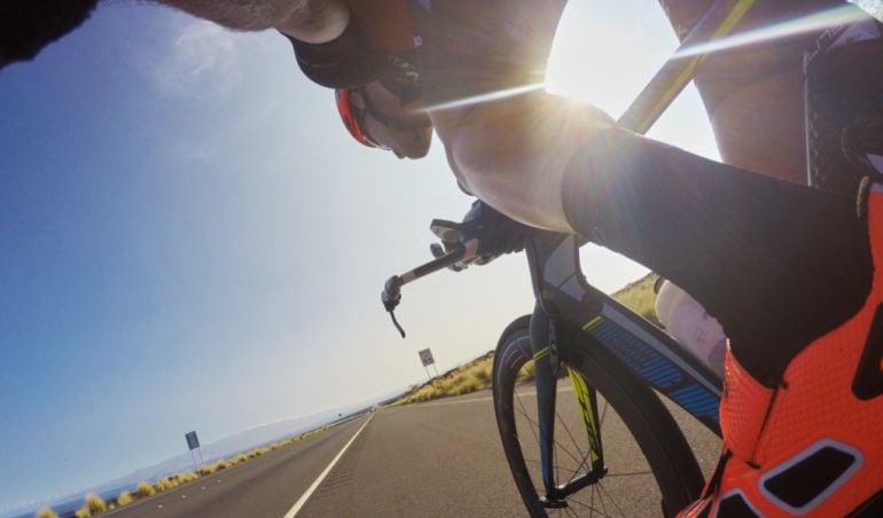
Width of the bicycle fork at (x=549, y=415) please.
3.7in.

I want the one farther from the camera, the bicycle fork at (x=549, y=415) or the wheel rim at (x=575, y=455).
The wheel rim.

Quick question, how long is the bicycle fork at (x=549, y=415)?
12.9in.

